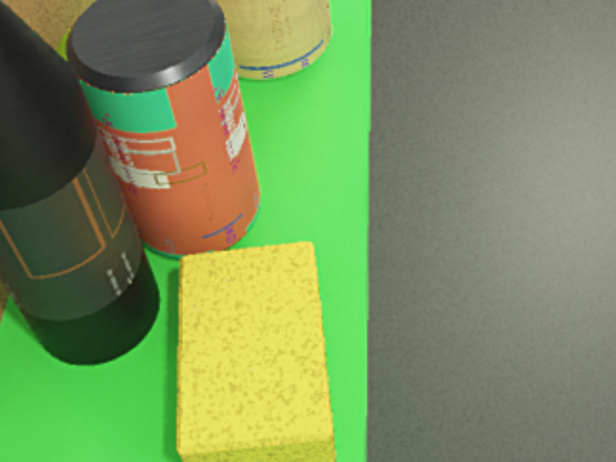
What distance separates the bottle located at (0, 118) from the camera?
0.294 m from the camera.
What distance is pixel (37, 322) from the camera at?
I'd estimate 0.388 m.
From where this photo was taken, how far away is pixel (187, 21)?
0.361 m or so.
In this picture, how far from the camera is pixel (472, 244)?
It's 1.324 m away.
